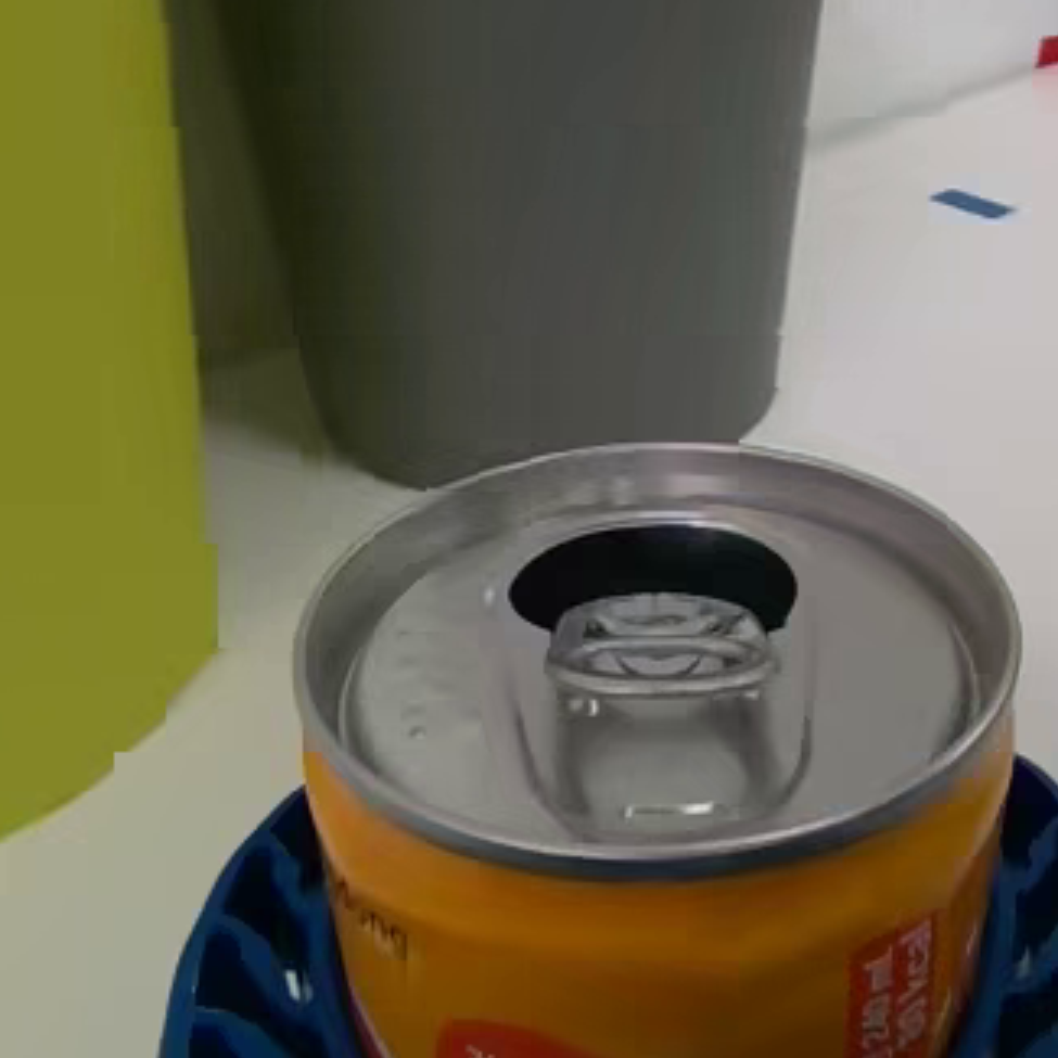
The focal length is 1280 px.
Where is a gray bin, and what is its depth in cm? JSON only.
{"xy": [522, 34], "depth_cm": 30.8}
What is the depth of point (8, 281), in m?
0.23
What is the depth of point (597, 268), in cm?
34.8
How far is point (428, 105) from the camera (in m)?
0.32
